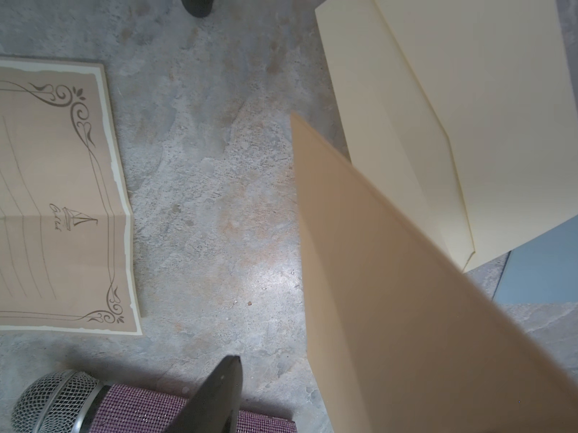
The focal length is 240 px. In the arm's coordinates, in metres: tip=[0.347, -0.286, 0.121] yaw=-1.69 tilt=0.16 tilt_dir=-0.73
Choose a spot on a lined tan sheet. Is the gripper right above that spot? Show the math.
Lined tan sheet: at (46, 195)
Where the gripper would land: (289, 248)
Offset right in the image ≈ -0.165 m
Offset up in the image ≈ 0.045 m
Image right, in the arm's axes = (cos(yaw), sin(yaw)) = (cos(-1.69), sin(-1.69)) = (-0.119, -0.993)
Image up, in the arm's axes = (-sin(yaw), cos(yaw)) = (0.993, -0.119)
Move = offset right × image right + offset up × image up = -0.165 × (-0.119, -0.993) + 0.045 × (0.993, -0.119) = (0.064, 0.158) m
New position = tip + move = (0.347, -0.286) + (0.064, 0.158) = (0.411, -0.128) m
Length of the move = √(0.064² + 0.158²) = 0.170 m
Lined up (within 0.02 m)? 0.170 ≥ 0.02, so no
